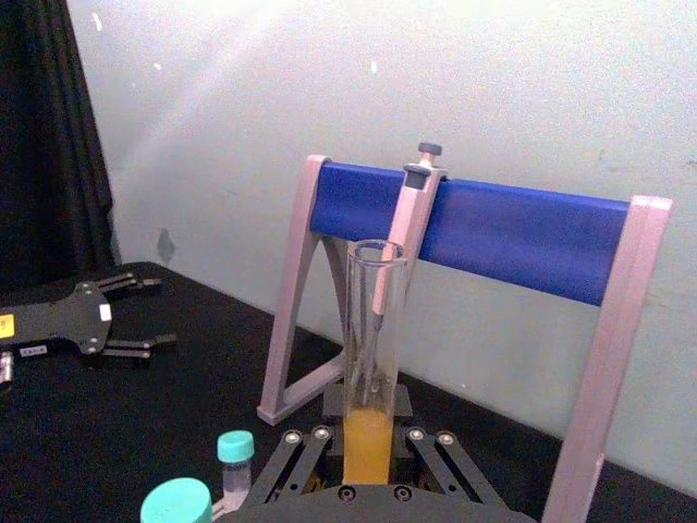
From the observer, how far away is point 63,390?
493 millimetres

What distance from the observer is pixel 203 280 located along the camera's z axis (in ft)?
2.647

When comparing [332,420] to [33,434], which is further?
[33,434]

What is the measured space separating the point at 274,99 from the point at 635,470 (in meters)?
0.586

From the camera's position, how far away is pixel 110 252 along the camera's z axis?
1.002 meters

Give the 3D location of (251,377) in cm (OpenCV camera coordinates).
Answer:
(-11.7, 14.4, 53.1)

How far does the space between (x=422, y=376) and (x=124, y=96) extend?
74.2 centimetres

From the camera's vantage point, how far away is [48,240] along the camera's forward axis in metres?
0.960

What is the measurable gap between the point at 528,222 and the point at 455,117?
0.578ft

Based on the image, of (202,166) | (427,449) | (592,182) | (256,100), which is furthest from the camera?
(202,166)

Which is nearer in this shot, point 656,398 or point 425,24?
point 656,398

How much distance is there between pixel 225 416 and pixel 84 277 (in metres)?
0.556

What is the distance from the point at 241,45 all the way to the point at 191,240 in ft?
1.186

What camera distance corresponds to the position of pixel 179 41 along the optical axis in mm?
670

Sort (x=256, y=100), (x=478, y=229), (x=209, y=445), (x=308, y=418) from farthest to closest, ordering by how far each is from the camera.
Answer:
(x=256, y=100) → (x=308, y=418) → (x=209, y=445) → (x=478, y=229)

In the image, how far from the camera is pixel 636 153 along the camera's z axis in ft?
1.127

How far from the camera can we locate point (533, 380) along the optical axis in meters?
0.449

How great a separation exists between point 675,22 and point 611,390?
0.883 ft

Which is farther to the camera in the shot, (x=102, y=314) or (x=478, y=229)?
(x=102, y=314)

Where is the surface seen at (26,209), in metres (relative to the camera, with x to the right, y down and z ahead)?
(-0.685, -0.112, 0.912)

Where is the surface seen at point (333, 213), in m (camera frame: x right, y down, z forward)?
(-0.011, -0.046, 0.402)

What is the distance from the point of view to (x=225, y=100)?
637 mm

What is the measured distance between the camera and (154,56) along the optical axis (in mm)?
720
